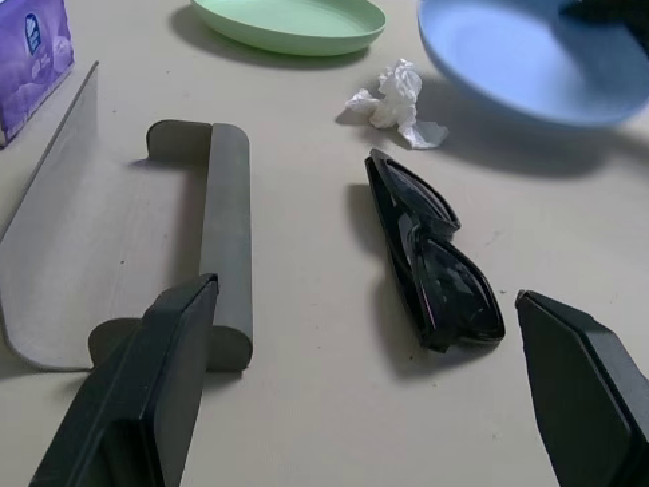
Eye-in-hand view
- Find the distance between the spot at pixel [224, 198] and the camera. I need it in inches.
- The spot at pixel [224, 198] is at a depth of 10.2 in.
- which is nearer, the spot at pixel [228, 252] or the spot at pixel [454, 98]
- In this photo, of the spot at pixel [228, 252] and the spot at pixel [454, 98], the one closer to the camera is the spot at pixel [228, 252].
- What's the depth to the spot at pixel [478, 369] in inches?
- From the lens, the spot at pixel [478, 369] is about 9.3 in away.
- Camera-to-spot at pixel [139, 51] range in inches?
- As far as I can tell, the spot at pixel [139, 51] is 17.4 in from the camera.
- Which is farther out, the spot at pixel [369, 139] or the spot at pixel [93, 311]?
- Of the spot at pixel [369, 139] and the spot at pixel [93, 311], the camera is farther from the spot at pixel [369, 139].
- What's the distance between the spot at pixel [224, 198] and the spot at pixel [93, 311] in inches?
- The actual distance between the spot at pixel [224, 198] and the spot at pixel [93, 311] is close to 3.1 in.
